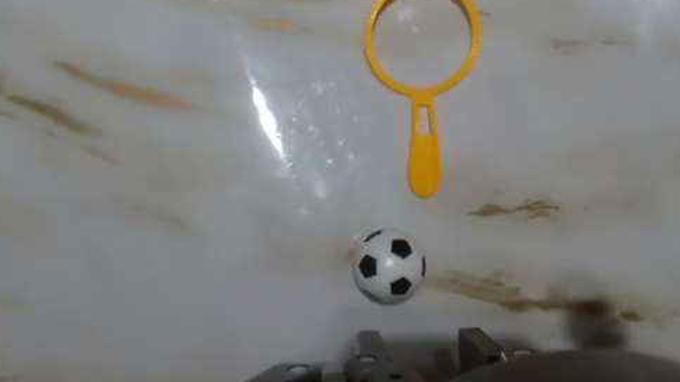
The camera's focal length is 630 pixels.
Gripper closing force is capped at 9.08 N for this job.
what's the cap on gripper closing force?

9.08 N

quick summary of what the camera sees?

A small black and white soccer ball and a yellow ring-shaped item with a handle sit on a pale marbled surface, with dark gripper parts at the bottom edge.

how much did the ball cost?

Can't tell its price from the photo.

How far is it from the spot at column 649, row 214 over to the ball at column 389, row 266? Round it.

14 centimeters

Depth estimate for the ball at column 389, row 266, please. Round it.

29 centimeters

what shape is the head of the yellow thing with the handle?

Its head is a round ring.

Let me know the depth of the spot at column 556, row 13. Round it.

33 centimeters

